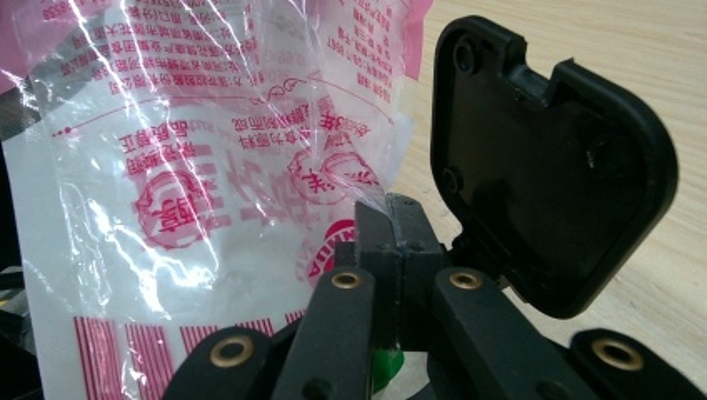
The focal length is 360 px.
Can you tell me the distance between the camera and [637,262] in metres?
0.194

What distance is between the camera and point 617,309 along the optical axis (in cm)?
18.4

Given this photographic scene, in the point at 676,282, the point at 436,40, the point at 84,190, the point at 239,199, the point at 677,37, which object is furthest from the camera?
the point at 436,40

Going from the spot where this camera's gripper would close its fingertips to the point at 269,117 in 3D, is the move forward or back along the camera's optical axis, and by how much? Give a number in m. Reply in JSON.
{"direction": "forward", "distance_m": 0.031}

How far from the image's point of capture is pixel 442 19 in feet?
1.293

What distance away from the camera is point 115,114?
10.7cm

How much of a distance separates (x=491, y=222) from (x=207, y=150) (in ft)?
0.341

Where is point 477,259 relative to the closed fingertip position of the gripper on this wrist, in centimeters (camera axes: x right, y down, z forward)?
(3.6, 1.5, 1.8)

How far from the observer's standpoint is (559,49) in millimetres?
310

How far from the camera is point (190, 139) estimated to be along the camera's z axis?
123 millimetres

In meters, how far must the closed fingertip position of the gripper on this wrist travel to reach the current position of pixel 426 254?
0.030

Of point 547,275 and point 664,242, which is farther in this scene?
point 664,242

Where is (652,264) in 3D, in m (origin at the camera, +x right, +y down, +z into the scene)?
(0.160, 0.034, 0.191)

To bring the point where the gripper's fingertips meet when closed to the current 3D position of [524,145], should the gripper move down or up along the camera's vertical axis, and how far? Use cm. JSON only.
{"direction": "up", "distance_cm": 2.1}

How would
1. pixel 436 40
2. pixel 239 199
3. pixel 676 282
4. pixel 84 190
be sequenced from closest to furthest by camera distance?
1. pixel 84 190
2. pixel 239 199
3. pixel 676 282
4. pixel 436 40

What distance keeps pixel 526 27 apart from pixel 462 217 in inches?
11.43

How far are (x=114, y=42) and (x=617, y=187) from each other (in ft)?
0.436

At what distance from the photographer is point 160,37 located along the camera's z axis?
0.116 m

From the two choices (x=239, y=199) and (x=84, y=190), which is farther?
(x=239, y=199)

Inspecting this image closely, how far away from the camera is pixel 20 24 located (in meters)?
0.095

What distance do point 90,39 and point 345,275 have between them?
100mm

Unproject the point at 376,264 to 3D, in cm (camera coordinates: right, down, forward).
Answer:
(0.5, 1.5, 8.5)

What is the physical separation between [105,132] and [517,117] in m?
0.116

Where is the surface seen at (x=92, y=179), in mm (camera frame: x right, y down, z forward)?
(-75, -6, 104)

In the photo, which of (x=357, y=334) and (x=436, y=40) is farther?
(x=436, y=40)

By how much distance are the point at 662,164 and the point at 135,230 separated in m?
0.125

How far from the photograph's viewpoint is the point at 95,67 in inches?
4.14
